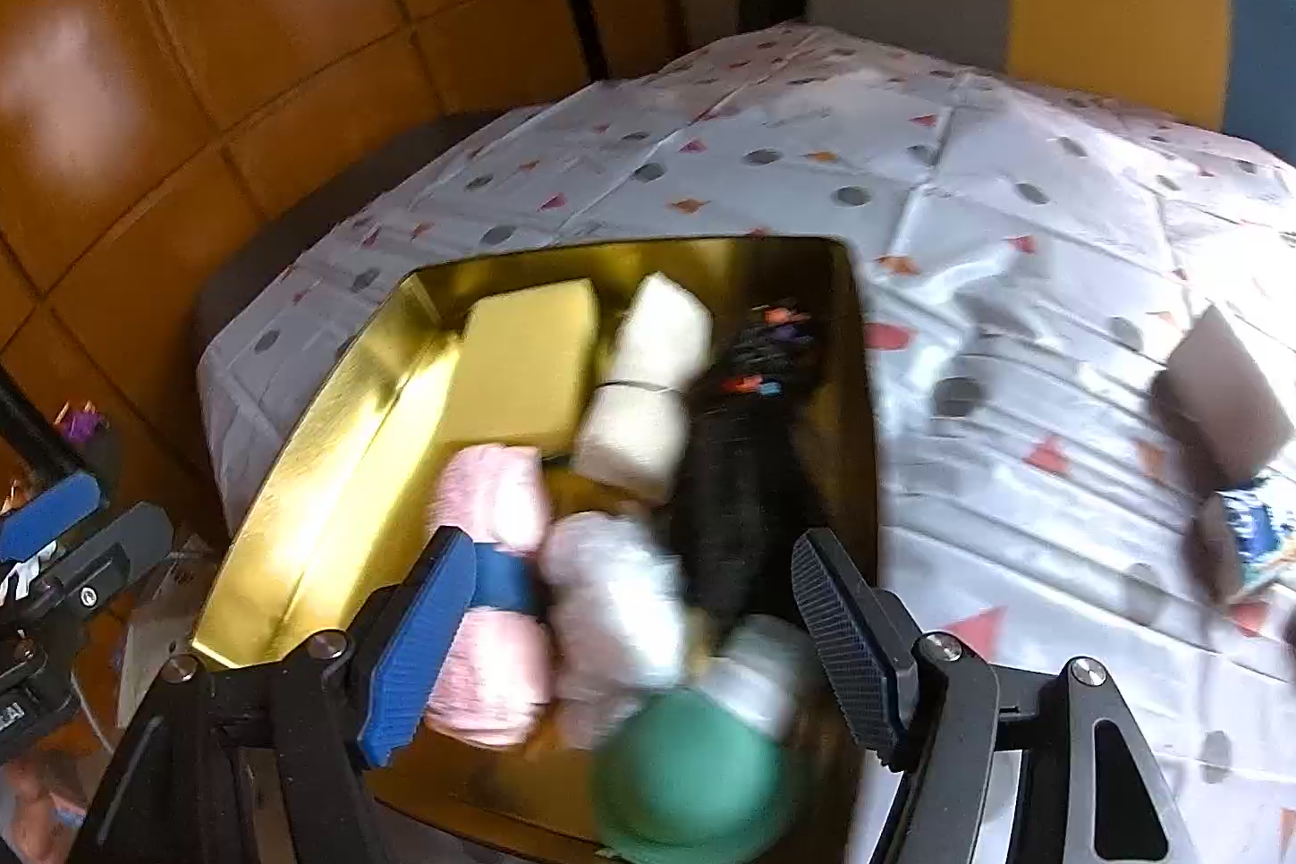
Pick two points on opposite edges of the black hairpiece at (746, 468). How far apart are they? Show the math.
True size ≈ 5.0 cm
Endpoints: (682, 451), (815, 487)
Size in pixels = sqrt((815 - 682)^2 + (487 - 451)^2) = 138 px
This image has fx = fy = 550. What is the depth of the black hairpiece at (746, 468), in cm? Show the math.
Distance = focal length * true size / size in pixels = 550 * 5.0 / 138 = 19.9 cm
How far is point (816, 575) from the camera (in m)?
0.10
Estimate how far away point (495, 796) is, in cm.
16.1
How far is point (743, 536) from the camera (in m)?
0.18
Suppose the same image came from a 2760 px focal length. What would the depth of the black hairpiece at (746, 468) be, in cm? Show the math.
Distance = focal length * true size / size in pixels = 2760 * 5.0 / 138 = 100.0 cm
